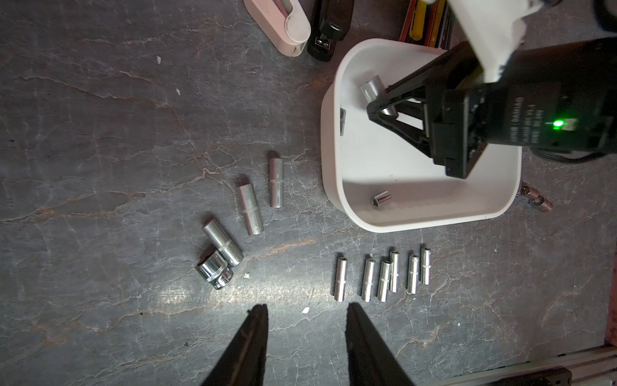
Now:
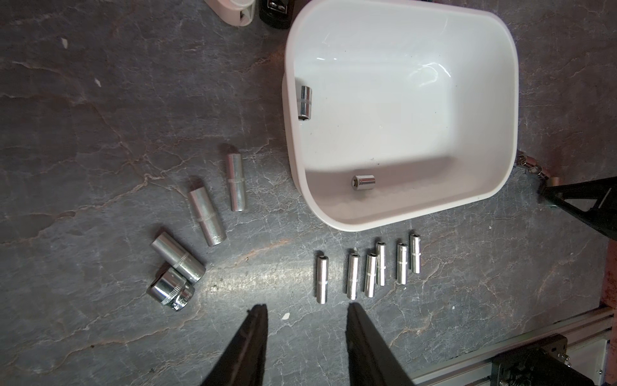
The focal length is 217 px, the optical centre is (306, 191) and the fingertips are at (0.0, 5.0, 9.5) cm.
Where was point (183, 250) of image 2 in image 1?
[227, 237]
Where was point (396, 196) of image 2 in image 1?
[411, 209]
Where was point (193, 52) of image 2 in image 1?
[253, 74]
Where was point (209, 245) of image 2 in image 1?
[249, 234]
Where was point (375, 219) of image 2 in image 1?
[394, 224]
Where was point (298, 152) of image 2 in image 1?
[338, 160]
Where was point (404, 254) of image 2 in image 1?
[415, 265]
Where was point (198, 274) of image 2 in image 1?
[238, 259]
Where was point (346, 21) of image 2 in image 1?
[382, 61]
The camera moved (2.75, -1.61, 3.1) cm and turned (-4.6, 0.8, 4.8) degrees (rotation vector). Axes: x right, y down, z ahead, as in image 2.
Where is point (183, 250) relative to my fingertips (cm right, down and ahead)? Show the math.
In image 1: (227, 237)
Lens distortion: small
Without the rotation = (227, 237) rotated by (4.6, -0.8, -4.8) degrees = (228, 226)
Shift in x = 228 - 183 = 45 px
Pixels from centre = 228 - 306 = -78 px
Depth = (focal length × move right - pixels from centre × move ahead) / shift = (217 × 2.75 - (-78) × 3.1) / 45 = (596.75 - (-241.8)) / 45 = 838.55 / 45 = 18.6 cm
Right of the camera ≈ -10.6 cm
Down from the camera ≈ 4.8 cm
Offset = (right, down, depth) - fingertips = (-10.6, 4.8, 18.6) - (0.0, 5.0, 9.5) = (-10.6, -0.2, 9.1) cm
Between the fingers? no
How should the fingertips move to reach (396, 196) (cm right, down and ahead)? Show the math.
In image 1: (411, 209)
Lens distortion: small
Without the rotation = (411, 209) rotated by (4.6, -0.8, -4.8) degrees = (408, 183)
Shift in y = 183 - 196 = -13 px
Pixels from centre = 183 - 191 = -8 px
Depth = (focal length × move down - pixels from centre × move ahead) / shift = (217 × (-1.61) - (-8) × 3.1) / (-13) = (-349.37 - (-24.8)) / (-13) = -324.57 / (-13) = 25.0 cm
Right of the camera = (x - centre x) × depth / focal length = (396 - 306) × 25.0 / 217 = 10.4 cm
Down from the camera = (y - centre y) × depth / focal length = (196 - 191) × 25.0 / 217 = 0.6 cm
Offset = (right, down, depth) - fingertips = (10.4, 0.6, 25.0) - (0.0, 5.0, 9.5) = (10.4, -4.4, 15.5) cm
Between the fingers? no
